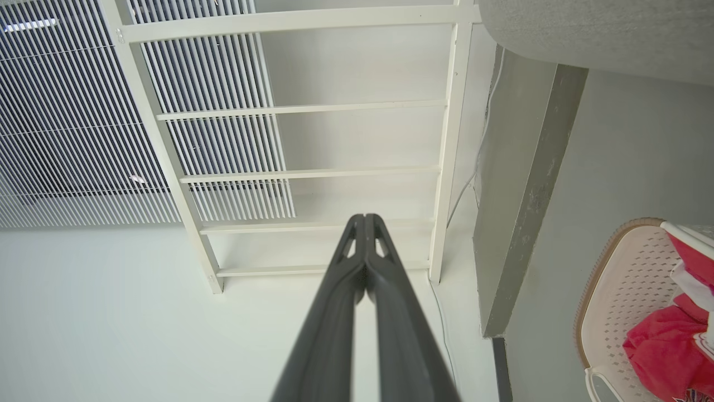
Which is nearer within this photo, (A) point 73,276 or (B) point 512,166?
(B) point 512,166

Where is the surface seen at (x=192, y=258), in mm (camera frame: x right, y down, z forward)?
(-673, 237, 1099)

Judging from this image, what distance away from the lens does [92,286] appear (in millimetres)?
1069

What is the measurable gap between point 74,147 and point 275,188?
31.31 inches

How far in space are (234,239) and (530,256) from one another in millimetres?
1058

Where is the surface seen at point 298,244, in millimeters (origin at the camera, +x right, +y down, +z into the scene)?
(-235, 179, 1091)

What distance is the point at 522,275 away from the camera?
842mm

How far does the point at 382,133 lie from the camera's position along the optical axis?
1.027 m

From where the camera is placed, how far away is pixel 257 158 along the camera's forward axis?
857 mm

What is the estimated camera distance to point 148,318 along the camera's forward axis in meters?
1.031

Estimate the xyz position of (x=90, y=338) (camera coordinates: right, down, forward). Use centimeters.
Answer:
(-105.0, 54.1, 101.1)

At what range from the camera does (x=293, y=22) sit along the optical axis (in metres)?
0.659

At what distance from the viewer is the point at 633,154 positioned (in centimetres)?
47.0

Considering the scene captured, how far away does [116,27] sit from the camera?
656 mm

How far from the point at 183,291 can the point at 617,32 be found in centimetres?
132.7

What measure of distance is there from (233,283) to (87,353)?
0.623 m

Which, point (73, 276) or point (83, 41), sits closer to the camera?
point (83, 41)

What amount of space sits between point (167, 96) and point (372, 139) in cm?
66.9

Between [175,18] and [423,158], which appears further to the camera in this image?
[423,158]

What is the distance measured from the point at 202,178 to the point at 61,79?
58.4 centimetres

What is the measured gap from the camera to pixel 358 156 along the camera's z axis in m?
1.073
